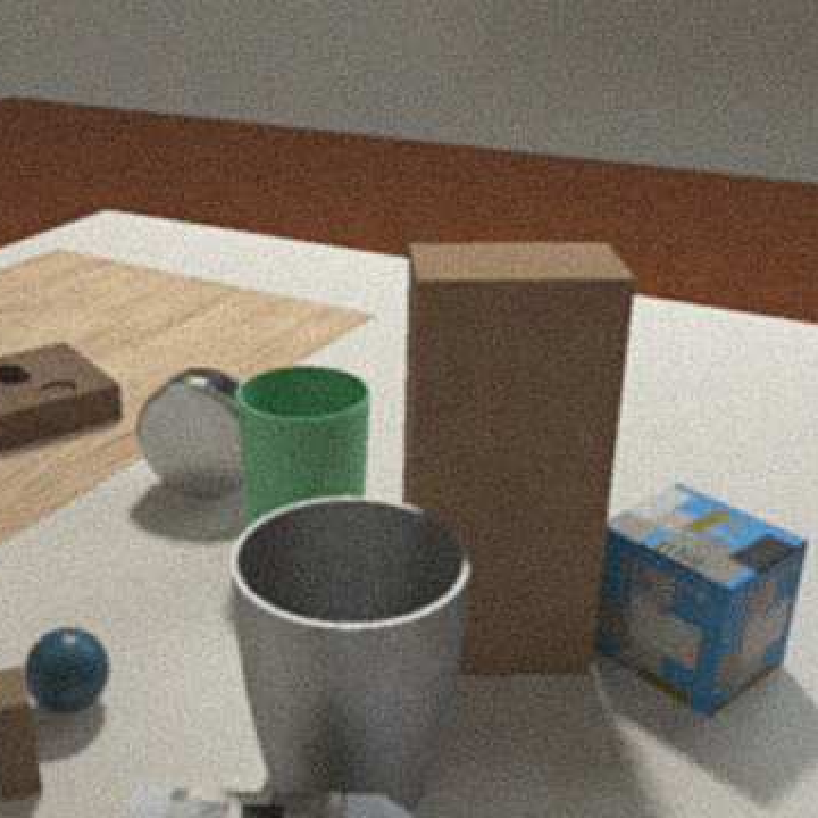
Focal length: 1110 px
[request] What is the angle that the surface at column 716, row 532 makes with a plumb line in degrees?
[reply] 90°
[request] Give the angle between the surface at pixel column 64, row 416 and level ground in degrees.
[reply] 90°
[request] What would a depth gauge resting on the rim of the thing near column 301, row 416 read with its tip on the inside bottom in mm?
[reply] 96 mm
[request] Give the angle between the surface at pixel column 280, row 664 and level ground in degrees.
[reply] 88°
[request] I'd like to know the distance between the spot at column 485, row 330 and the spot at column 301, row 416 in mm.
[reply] 227 mm
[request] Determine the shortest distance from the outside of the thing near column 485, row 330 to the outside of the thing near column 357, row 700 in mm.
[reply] 27 mm
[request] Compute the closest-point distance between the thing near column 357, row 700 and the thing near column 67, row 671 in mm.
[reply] 85 mm
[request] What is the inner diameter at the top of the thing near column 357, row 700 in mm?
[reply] 95 mm
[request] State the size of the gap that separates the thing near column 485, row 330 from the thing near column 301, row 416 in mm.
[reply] 55 mm
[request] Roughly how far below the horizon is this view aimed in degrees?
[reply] 25°
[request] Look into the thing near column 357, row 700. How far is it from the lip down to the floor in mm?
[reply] 111 mm
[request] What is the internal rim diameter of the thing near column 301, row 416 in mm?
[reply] 76 mm
